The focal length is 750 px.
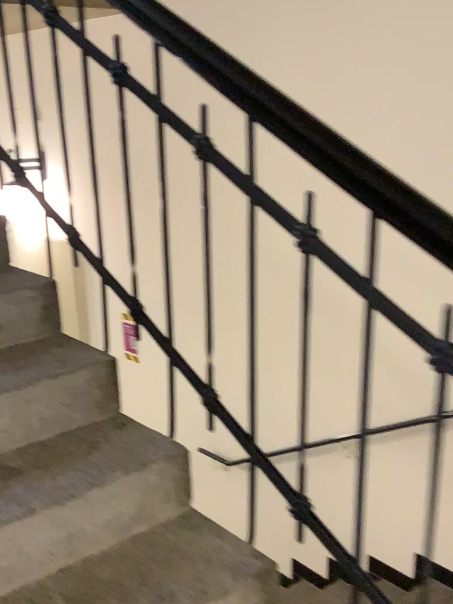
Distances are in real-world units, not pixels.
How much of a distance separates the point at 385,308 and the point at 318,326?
2532 millimetres

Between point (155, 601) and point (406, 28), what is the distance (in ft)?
8.88

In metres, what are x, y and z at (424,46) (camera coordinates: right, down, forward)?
(0.84, -1.07, 3.22)

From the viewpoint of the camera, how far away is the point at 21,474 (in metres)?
1.61

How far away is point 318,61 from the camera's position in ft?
12.1

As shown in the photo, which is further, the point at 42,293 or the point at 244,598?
the point at 42,293

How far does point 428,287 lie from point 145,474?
85.7 inches

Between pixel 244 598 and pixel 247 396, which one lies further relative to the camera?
pixel 247 396

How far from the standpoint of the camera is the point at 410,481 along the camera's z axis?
12.2 ft

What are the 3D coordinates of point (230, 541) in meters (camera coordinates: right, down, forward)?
(0.01, 0.52, 1.58)

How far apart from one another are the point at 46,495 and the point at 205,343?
1.56 ft

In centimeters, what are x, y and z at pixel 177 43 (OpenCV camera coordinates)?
(-10, -53, 155)

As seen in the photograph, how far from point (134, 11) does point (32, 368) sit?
2.83 feet

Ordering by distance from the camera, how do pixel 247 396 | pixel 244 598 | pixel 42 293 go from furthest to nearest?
pixel 42 293
pixel 247 396
pixel 244 598

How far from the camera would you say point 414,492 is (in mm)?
3719

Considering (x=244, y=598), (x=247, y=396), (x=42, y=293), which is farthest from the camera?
(x=42, y=293)

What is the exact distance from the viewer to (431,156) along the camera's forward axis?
3.29 metres

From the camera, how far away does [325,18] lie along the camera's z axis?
3.61 m

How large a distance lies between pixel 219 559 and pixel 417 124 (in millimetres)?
2367

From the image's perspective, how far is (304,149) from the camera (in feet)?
4.25

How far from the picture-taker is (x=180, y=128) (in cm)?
145

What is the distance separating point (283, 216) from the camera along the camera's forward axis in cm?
142
